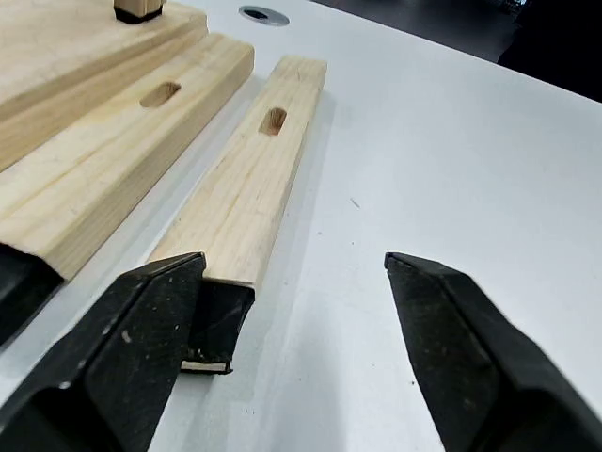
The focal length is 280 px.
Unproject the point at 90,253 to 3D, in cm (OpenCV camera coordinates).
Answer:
(-8.3, 0.4, 11.6)

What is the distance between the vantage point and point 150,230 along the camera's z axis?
0.432 ft

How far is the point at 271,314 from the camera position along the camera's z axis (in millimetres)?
121

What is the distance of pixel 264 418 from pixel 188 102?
0.16 metres

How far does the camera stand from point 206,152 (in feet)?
0.56

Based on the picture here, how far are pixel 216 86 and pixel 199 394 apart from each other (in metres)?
0.18

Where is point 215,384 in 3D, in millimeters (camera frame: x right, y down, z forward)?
(-28, 49, 100)

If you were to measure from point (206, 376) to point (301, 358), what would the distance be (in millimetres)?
36

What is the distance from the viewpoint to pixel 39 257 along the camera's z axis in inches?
3.75

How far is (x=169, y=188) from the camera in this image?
14.9 cm

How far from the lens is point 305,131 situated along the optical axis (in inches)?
6.68

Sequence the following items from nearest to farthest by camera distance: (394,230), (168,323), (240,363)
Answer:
(168,323) → (240,363) → (394,230)

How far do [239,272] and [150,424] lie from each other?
0.164 feet

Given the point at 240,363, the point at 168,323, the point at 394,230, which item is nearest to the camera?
the point at 168,323

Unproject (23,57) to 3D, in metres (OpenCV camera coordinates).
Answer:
(-0.136, -0.093, 0.139)

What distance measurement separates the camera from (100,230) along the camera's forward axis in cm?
11.8

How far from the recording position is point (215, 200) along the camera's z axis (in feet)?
0.41

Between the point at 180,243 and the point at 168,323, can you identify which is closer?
the point at 168,323

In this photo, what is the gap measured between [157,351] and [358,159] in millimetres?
177

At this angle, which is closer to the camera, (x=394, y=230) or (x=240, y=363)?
(x=240, y=363)

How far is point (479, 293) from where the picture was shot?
65 millimetres

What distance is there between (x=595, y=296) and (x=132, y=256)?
0.26m

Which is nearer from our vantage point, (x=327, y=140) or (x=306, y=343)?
(x=306, y=343)
